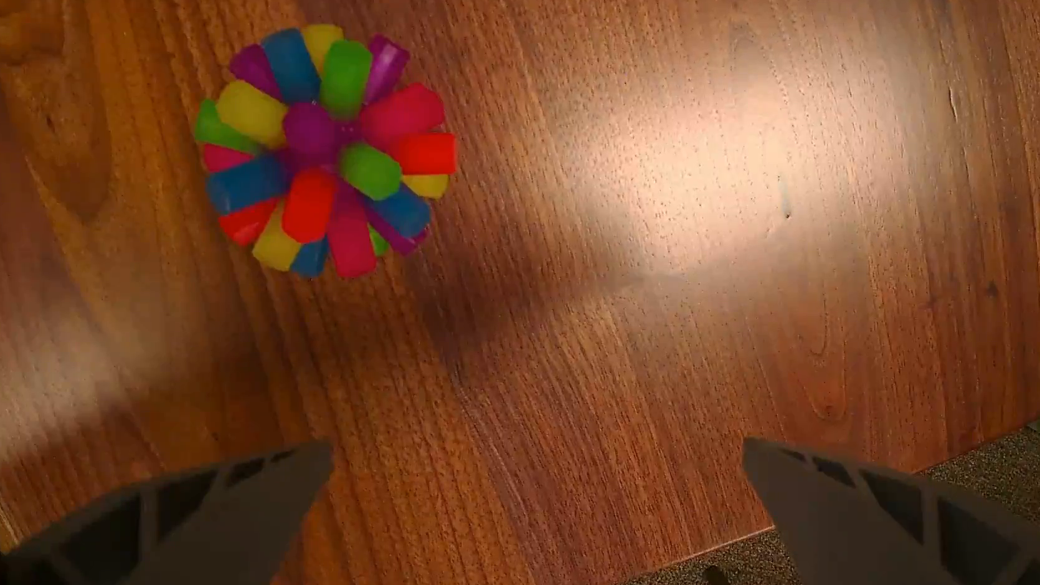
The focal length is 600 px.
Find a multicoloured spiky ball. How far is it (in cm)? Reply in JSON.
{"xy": [324, 157], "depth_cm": 15.4}
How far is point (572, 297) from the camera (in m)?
0.225
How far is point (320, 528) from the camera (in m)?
0.244
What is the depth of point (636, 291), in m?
0.225
